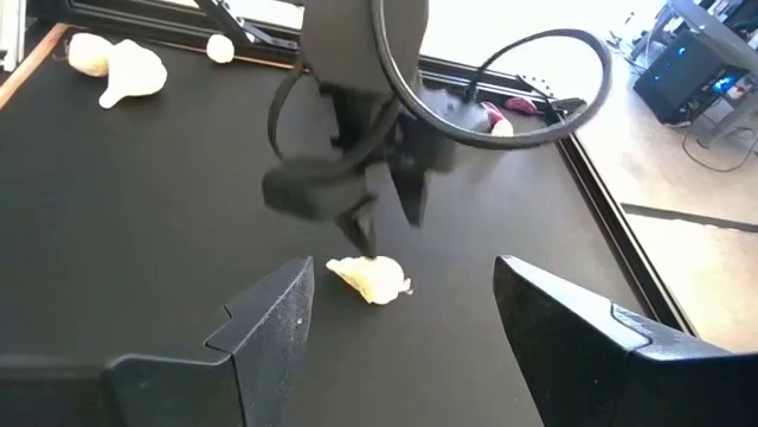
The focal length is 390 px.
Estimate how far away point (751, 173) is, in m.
2.59
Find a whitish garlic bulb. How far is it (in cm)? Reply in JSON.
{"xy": [90, 48], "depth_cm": 40.9}
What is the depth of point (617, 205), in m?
0.52
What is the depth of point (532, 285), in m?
0.09
